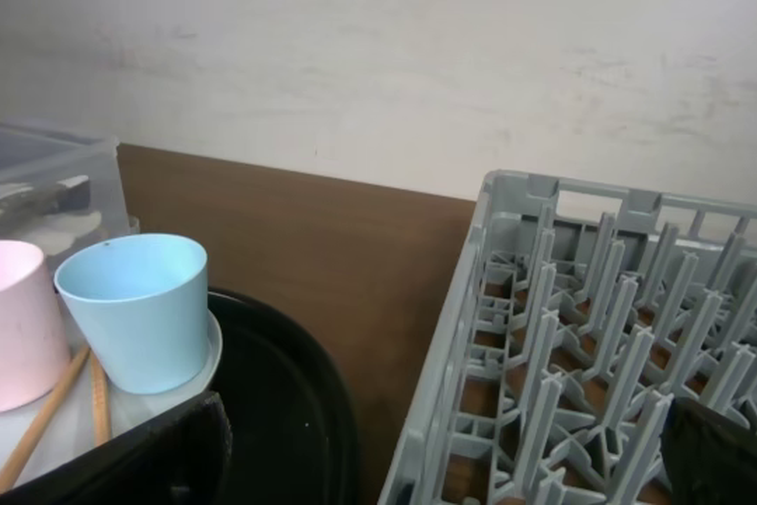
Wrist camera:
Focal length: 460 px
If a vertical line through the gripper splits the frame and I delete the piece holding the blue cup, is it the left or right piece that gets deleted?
Left
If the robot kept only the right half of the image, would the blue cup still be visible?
No
